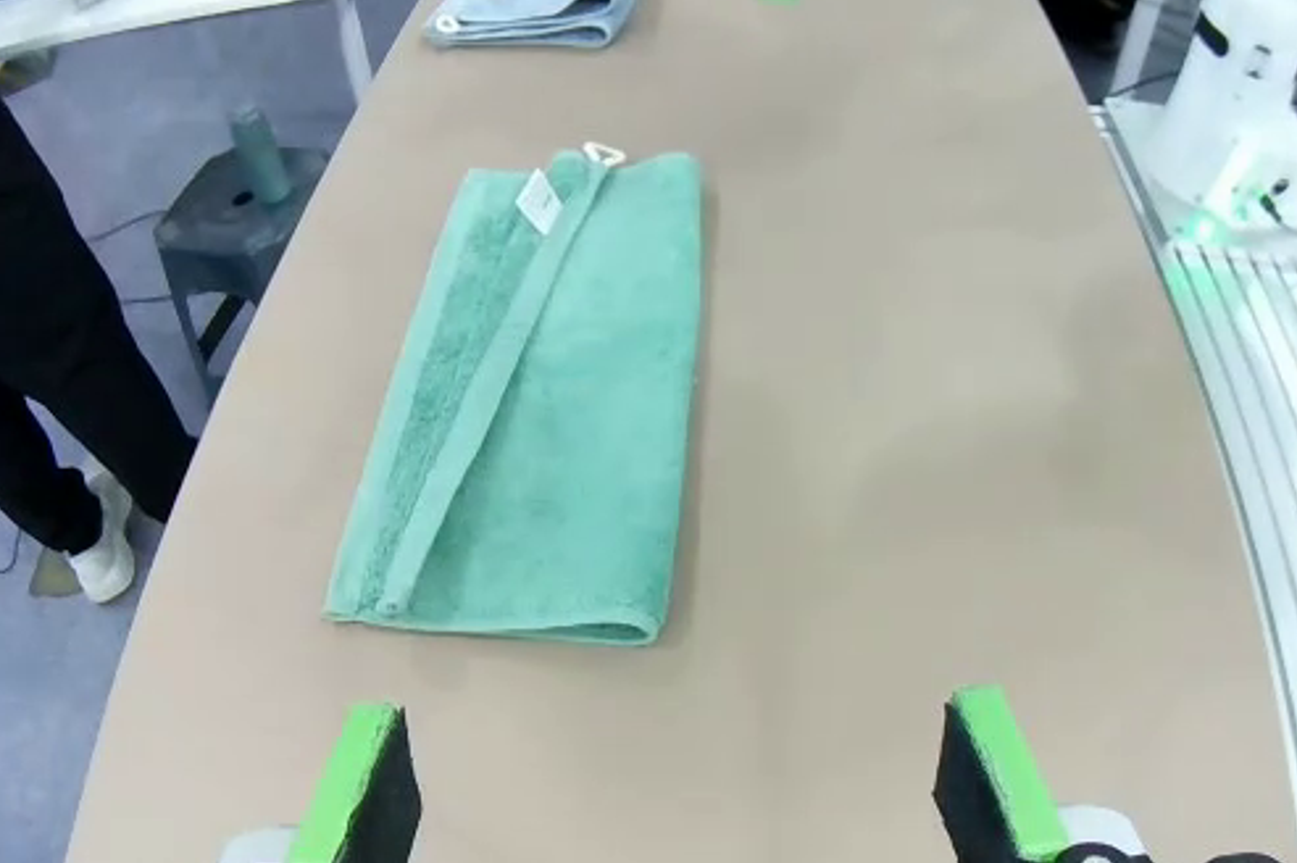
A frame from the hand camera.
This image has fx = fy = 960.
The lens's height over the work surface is 41.1 centimeters.
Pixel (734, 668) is 0.0 centimeters above the work surface.
